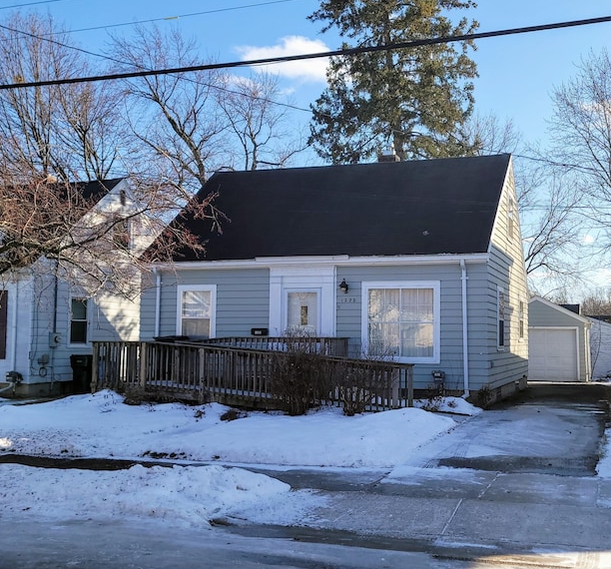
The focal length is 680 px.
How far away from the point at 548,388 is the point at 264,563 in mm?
18057

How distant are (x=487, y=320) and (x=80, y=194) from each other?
29.0ft

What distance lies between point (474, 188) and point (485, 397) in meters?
5.45

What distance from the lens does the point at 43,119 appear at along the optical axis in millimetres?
25113

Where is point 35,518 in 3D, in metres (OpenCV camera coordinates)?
(-2.60, 2.26, 6.58)

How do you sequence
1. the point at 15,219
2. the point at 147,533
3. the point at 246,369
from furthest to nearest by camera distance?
the point at 246,369 > the point at 15,219 > the point at 147,533

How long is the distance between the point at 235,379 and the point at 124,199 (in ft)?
29.2

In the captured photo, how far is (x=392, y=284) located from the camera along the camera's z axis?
15.5 meters

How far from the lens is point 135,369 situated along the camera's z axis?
14216 mm

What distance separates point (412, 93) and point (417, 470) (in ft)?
76.5

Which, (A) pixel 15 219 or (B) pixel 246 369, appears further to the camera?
(B) pixel 246 369

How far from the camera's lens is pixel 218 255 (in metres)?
17.0

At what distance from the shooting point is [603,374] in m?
29.5

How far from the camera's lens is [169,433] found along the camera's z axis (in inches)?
438

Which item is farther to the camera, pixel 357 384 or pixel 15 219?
pixel 357 384

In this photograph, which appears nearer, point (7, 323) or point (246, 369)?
point (246, 369)

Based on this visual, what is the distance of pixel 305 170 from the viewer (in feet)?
65.8

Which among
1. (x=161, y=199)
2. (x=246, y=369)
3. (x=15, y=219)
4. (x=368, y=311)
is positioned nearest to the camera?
(x=15, y=219)

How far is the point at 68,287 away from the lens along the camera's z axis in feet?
60.4

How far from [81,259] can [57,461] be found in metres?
2.97

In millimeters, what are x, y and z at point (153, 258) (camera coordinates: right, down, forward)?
(-3180, -552, 14286)

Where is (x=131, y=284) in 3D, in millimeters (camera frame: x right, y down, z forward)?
(-3072, 9, 12058)

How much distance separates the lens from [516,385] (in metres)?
19.4
